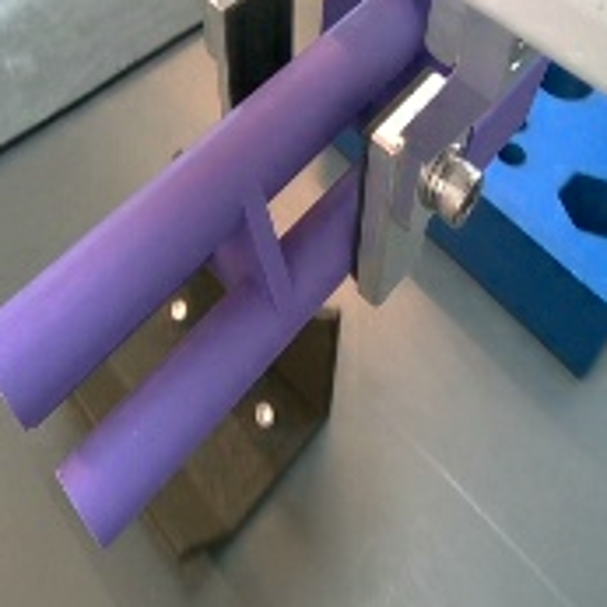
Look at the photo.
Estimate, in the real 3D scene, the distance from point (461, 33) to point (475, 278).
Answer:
0.278 m
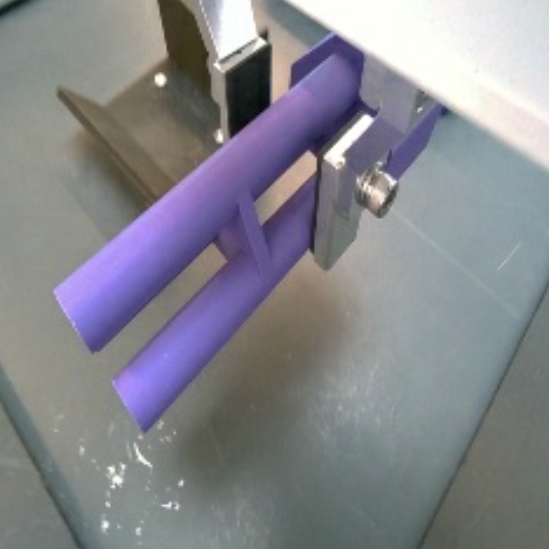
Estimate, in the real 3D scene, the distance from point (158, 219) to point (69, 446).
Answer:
0.161 m
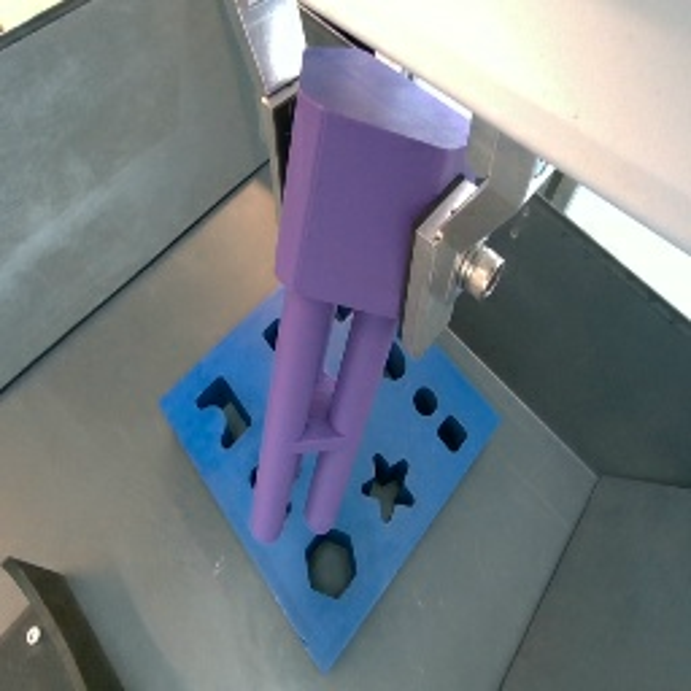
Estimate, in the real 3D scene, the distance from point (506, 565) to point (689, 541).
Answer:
0.144 m
